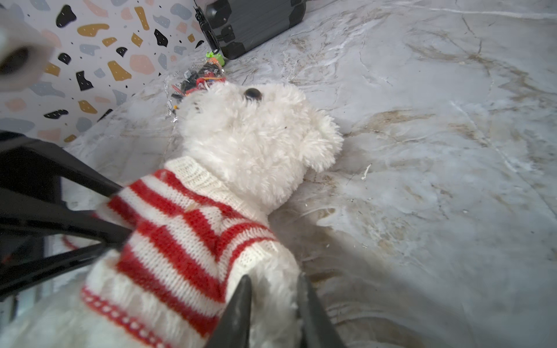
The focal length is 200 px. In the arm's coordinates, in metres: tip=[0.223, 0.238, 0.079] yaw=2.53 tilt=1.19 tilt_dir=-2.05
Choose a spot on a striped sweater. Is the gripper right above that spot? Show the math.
Striped sweater: at (161, 288)
Going straight down, the gripper lands at: (271, 283)
Gap right in the image ≈ -0.053 m
Gap up in the image ≈ -0.002 m
Image right, in the arm's axes = (cos(yaw), sin(yaw)) = (cos(2.53), sin(2.53)) = (-0.819, 0.574)
Image up, in the arm's axes = (-sin(yaw), cos(yaw)) = (-0.574, -0.819)
Move = gap right × image right + gap up × image up = -0.053 × (-0.819, 0.574) + (-0.002) × (-0.574, -0.819) = (0.045, -0.029) m
Target = tip + move = (0.223, 0.238) + (0.045, -0.029) = (0.268, 0.209) m
Length of the move = √(0.045² + (-0.029)²) = 0.054 m
Lined up (within 0.02 m)? 0.054 ≥ 0.02, so no
